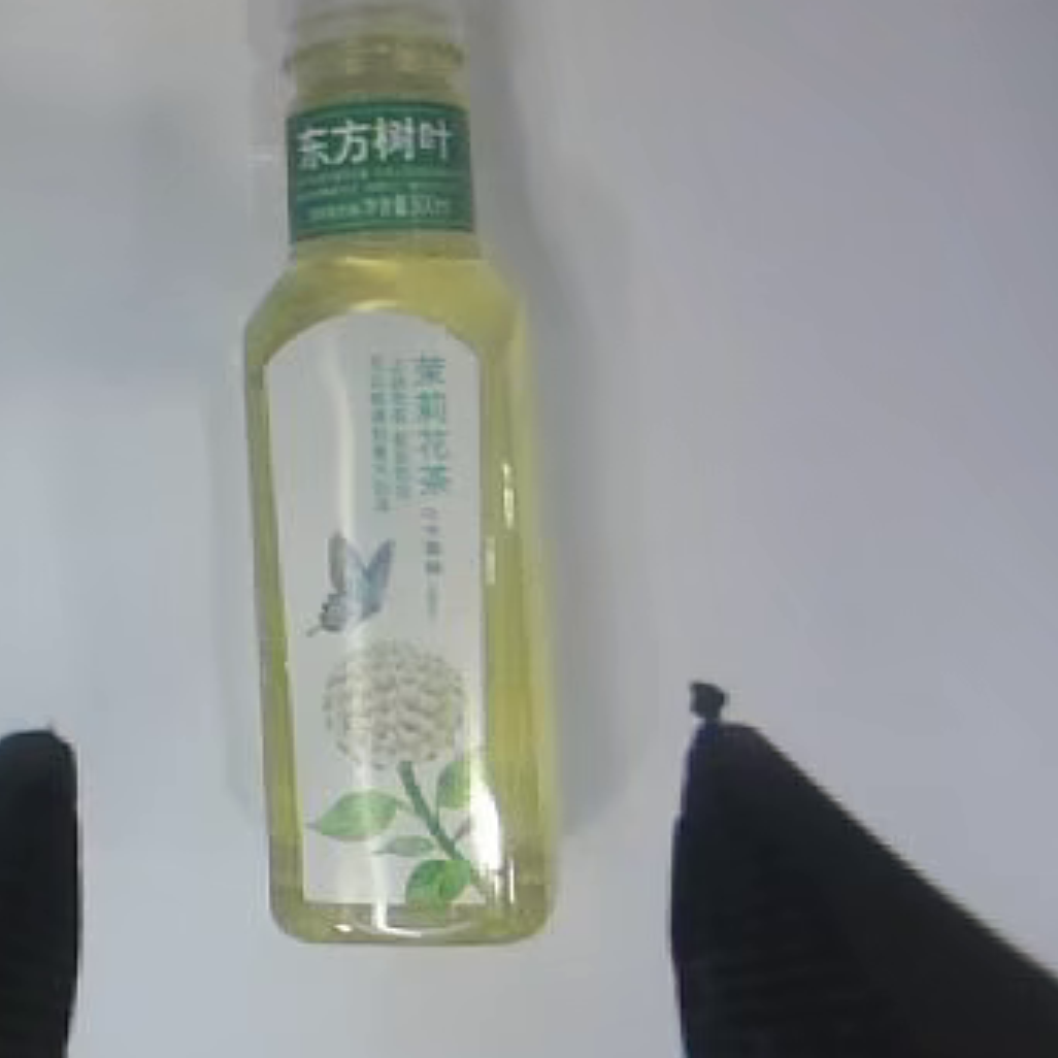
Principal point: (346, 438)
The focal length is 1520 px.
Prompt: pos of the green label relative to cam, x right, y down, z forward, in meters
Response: (0.006, -0.057, 0.319)

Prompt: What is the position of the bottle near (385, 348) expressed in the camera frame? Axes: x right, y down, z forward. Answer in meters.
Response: (0.007, -0.018, 0.308)

